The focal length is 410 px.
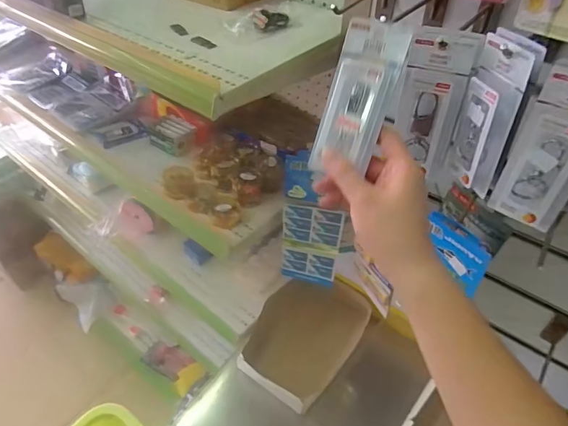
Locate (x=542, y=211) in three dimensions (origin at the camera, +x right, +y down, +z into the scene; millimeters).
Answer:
(246, -2, 407)

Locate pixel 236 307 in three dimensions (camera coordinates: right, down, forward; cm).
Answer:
(-11.3, 21.9, 95.3)

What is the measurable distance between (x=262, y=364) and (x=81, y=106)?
0.738 metres

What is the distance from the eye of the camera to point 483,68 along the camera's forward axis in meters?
0.407

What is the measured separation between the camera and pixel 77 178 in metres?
1.236

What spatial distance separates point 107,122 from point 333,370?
0.750 m

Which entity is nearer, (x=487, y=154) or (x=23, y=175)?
(x=487, y=154)

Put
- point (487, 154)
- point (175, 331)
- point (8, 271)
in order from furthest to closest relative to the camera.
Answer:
1. point (8, 271)
2. point (175, 331)
3. point (487, 154)

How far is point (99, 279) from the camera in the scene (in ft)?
5.243

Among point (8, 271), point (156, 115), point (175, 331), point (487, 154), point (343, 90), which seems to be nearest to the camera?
point (343, 90)

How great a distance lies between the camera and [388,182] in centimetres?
35.4

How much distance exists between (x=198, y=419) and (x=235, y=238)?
343 millimetres

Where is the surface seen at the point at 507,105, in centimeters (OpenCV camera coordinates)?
(20.6, -9.9, 39.0)

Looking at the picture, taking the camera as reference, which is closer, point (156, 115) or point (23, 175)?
point (156, 115)

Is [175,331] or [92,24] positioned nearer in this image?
[92,24]

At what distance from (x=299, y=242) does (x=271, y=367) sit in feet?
0.897

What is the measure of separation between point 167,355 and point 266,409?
0.808 meters

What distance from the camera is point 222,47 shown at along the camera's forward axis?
1.933 feet

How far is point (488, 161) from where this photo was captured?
436 mm

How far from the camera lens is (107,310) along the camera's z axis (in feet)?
5.263

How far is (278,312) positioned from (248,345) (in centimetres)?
9.8

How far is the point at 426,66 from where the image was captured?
1.347 ft

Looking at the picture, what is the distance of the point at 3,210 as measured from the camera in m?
1.688
